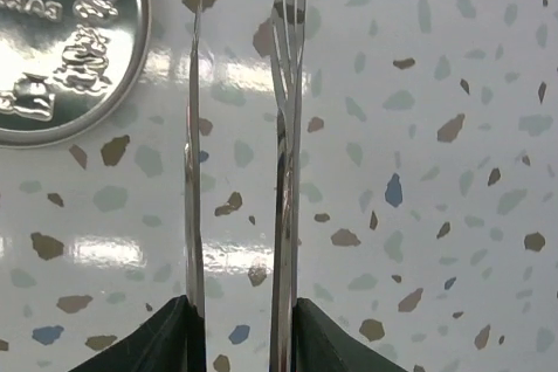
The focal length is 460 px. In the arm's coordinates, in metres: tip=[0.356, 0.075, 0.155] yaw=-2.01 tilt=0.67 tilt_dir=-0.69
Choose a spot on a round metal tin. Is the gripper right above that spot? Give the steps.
Round metal tin: pixel (16, 56)
Spot straight below the gripper: (200, 232)
Offset right in the picture ≈ -0.093 m
Offset up in the picture ≈ 0.098 m
Picture right, in the arm's axes = (cos(yaw), sin(yaw)) = (cos(-2.01), sin(-2.01)) = (-0.425, -0.905)
Picture up, in the arm's axes = (-sin(yaw), cos(yaw)) = (0.905, -0.425)
Move = offset right × picture right + offset up × picture up = -0.093 × (-0.425, -0.905) + 0.098 × (0.905, -0.425) = (0.128, 0.043) m
New position = tip + move = (0.356, 0.075) + (0.128, 0.043) = (0.484, 0.118) m
Length of the move = √(0.128² + 0.043²) = 0.135 m
Lined up (within 0.02 m)? 0.135 ≥ 0.02, so no
